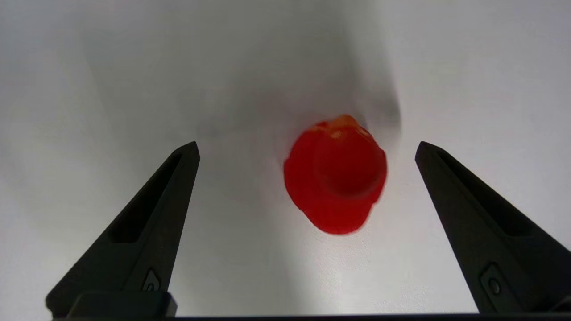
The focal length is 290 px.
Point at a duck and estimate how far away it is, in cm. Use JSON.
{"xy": [335, 175], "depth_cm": 10.1}
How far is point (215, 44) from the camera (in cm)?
12.5
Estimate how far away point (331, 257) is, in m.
0.151
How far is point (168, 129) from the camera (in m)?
0.130
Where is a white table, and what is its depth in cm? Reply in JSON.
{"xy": [111, 80], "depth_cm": 12.4}
